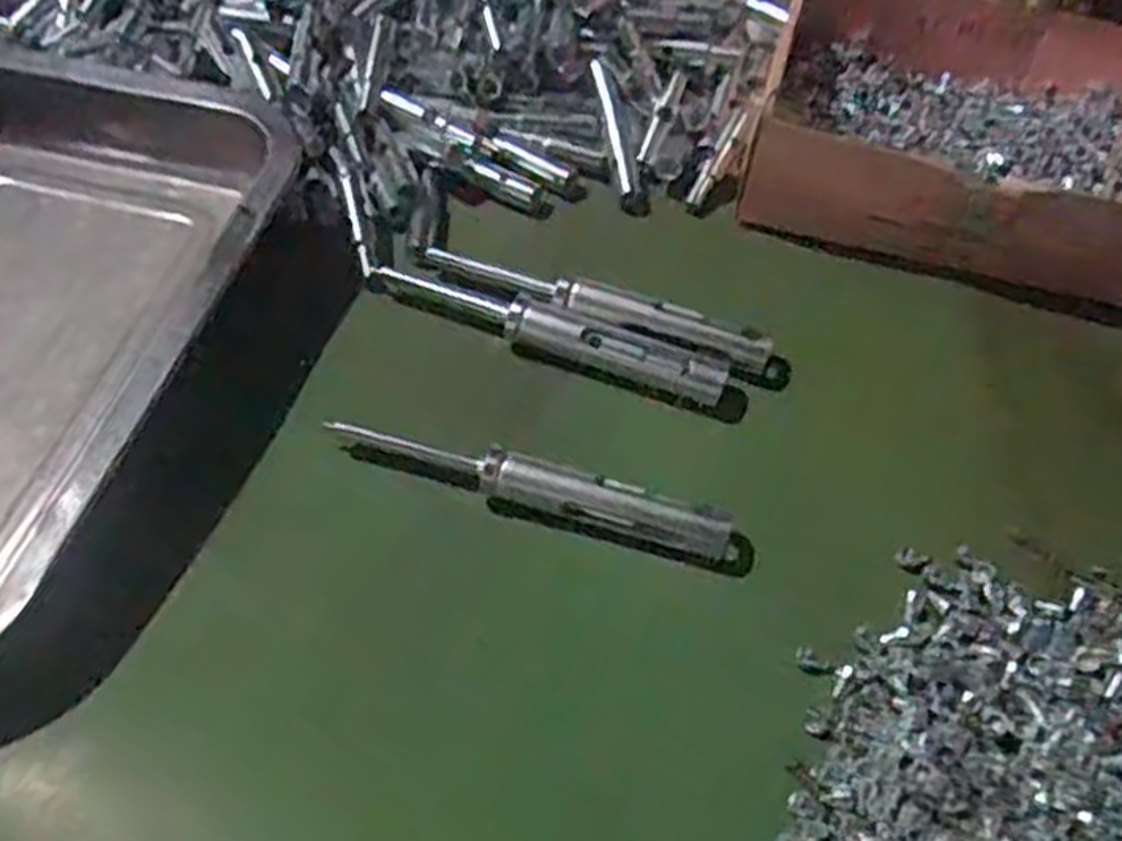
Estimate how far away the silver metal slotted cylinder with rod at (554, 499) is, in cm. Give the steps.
Edges: (323, 425), (733, 541)
Actual size ≈ 14.9 cm
Apparent size = √((733 − 323)² + (541 − 425)²) = 426 px
Focal length ≈ 1010 px
Depth = focal length × actual size / apparent size = 1010 × 14.9 / 426 = 35.3 cm
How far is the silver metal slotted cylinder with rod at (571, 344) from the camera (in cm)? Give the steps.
Edges: (372, 271), (724, 390)
Actual size ≈ 14.6 cm
Apparent size = √((724 − 372)² + (390 − 271)²) = 372 px
Depth = focal length × actual size / apparent size = 1010 × 14.6 / 372 = 39.6 cm
